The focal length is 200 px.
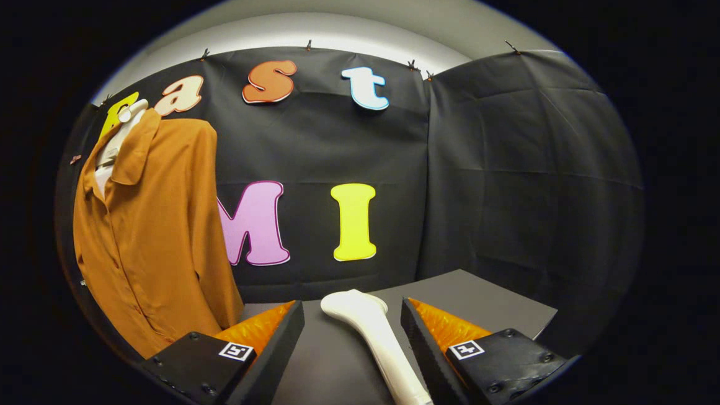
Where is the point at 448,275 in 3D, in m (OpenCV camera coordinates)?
(0.201, 0.184, 0.397)

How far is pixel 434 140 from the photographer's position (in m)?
0.89

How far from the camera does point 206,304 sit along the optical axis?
0.17 m

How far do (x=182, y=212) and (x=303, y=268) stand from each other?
1.855 feet

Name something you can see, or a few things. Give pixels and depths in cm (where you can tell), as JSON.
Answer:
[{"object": "hanging shirt", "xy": [151, 235]}, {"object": "tabletop", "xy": [480, 298], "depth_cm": 29.2}, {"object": "white mannequin bust", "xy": [123, 127]}]

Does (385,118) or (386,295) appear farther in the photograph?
(385,118)

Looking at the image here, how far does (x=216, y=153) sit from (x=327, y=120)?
417 mm

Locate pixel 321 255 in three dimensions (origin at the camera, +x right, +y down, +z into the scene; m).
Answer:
(-0.139, 0.217, 0.701)

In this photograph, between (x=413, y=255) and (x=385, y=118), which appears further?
(x=413, y=255)

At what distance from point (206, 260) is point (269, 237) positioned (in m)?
0.44

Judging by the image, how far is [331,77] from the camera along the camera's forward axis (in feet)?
2.24

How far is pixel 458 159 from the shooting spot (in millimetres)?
809

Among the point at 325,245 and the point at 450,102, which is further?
the point at 450,102

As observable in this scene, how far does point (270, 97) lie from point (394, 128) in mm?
518

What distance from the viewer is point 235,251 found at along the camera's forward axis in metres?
0.57

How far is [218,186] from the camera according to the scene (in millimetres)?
551

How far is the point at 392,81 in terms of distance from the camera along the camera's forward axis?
803mm

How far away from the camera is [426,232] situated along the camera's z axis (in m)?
0.90
